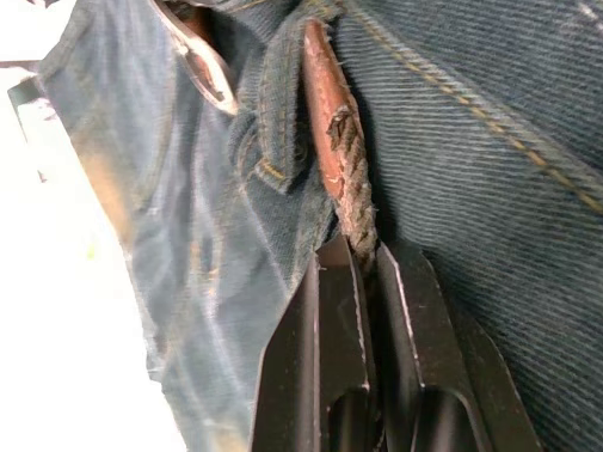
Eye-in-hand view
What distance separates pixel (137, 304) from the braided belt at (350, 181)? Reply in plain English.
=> The direct distance between pixel (137, 304) and the braided belt at (350, 181) works out to 23.9 cm.
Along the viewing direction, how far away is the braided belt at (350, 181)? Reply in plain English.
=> The braided belt at (350, 181) is at a depth of 9.2 cm.
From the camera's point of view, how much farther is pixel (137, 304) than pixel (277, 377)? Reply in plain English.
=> The extra depth of pixel (137, 304) over pixel (277, 377) is 23.2 cm.
